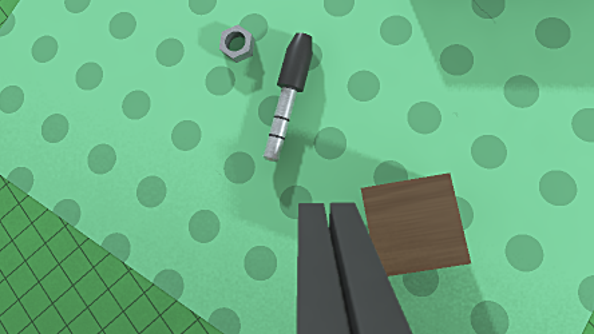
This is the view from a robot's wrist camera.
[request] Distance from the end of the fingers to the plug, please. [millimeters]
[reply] 104
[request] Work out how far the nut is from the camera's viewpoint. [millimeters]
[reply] 218
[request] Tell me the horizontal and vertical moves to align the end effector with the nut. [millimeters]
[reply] 28 left and 27 up
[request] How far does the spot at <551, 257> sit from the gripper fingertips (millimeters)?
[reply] 118
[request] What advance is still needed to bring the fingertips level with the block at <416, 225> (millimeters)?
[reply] 51
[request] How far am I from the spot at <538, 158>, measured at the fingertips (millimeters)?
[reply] 121
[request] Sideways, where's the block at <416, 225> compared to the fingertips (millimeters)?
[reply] 34 right
